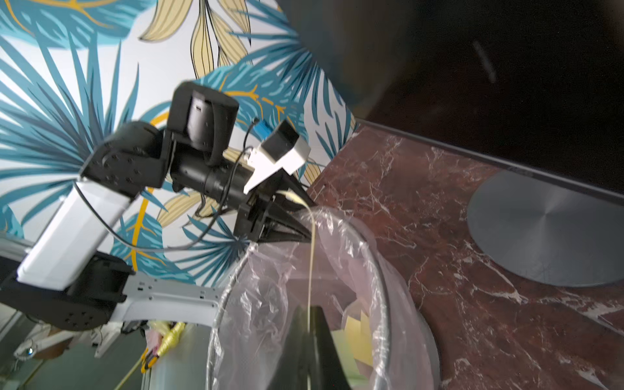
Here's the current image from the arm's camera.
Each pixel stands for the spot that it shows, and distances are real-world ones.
What's the spatial distance between pixel [207, 177] and pixel [399, 151]? No need to be exact. Don't use digits. Answer: fifty-one centimetres
State how much farther from the camera pixel [464, 340] is than pixel [504, 37]. No need to be exact. Don't use digits. Answer: seventeen centimetres
Is it more than 100 centimetres from the camera to pixel [214, 270]? (yes/no) Answer: no
Report the depth value at pixel [118, 31]. No need to be exact. Don't use digits. Answer: forty-eight centimetres
Is pixel [207, 177] nearer the camera than pixel [399, 151] is? (yes/no) Answer: yes
